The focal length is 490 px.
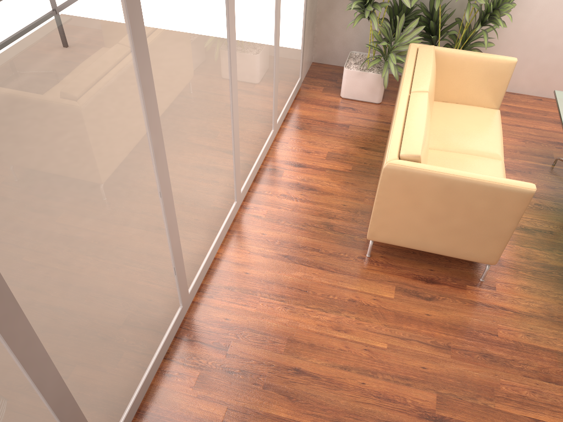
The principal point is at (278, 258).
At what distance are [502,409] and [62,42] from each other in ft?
8.80

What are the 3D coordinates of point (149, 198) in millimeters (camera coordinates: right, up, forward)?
(-581, 270, 2200)

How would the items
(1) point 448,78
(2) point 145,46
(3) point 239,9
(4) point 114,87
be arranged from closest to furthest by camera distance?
(4) point 114,87 → (2) point 145,46 → (3) point 239,9 → (1) point 448,78

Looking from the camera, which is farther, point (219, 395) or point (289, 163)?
point (289, 163)

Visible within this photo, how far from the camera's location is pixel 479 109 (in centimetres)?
407

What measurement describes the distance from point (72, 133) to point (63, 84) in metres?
0.16

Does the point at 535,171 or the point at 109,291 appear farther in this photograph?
the point at 535,171

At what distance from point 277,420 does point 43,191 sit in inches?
67.0

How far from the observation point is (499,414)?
2.65 meters

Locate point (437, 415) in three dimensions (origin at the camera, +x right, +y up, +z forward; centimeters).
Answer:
(87, -86, 264)

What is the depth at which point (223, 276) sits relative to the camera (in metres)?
3.27

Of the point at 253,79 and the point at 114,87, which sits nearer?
the point at 114,87

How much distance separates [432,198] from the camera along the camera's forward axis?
2938 millimetres

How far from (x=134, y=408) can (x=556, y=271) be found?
2912 millimetres

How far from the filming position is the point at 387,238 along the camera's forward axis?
10.7 ft

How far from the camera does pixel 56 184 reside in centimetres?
154

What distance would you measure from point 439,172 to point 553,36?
3.01m

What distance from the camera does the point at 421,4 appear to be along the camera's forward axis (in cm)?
464

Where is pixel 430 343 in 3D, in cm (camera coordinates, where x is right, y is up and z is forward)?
(93, -52, 295)

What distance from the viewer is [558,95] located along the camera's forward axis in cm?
397

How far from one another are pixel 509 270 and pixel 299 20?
9.23 feet

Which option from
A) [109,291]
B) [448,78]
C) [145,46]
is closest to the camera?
[145,46]

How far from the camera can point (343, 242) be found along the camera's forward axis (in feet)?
11.6
